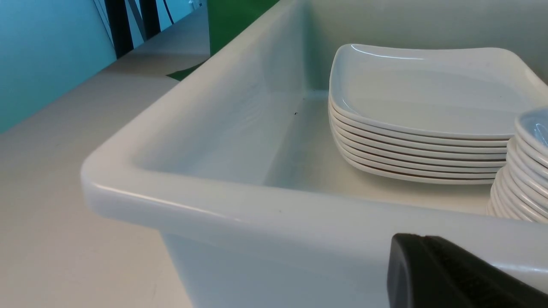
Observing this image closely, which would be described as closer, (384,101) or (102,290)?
(102,290)

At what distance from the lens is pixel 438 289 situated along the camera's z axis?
0.086 meters

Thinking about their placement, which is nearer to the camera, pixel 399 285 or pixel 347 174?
pixel 399 285

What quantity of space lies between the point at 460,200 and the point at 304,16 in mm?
340

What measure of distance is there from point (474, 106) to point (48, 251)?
0.433 meters

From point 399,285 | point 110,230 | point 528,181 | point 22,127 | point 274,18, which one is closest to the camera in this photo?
point 399,285

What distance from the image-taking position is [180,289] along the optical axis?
299 millimetres

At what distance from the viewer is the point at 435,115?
39.2 centimetres

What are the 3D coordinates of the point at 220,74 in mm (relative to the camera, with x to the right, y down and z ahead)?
(-42, -64, 294)

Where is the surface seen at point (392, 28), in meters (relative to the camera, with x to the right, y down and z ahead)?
(0.167, -0.187, 0.553)

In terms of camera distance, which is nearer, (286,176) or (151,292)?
(151,292)

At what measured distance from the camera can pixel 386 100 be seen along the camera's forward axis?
0.422 meters

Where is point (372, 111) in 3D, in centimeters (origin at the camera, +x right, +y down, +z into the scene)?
(9.9, -4.8, 39.6)

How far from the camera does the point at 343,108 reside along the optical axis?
36.3 centimetres

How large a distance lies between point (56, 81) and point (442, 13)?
0.763 m

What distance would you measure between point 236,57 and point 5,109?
61.3cm

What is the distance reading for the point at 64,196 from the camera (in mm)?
406

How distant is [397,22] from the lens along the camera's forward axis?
0.548 m

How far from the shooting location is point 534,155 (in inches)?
9.75

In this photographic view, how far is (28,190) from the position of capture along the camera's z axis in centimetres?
41.4

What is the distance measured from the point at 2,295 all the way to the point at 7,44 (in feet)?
1.999

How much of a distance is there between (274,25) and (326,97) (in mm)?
192

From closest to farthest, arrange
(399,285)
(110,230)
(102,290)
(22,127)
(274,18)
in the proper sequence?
1. (399,285)
2. (102,290)
3. (110,230)
4. (274,18)
5. (22,127)
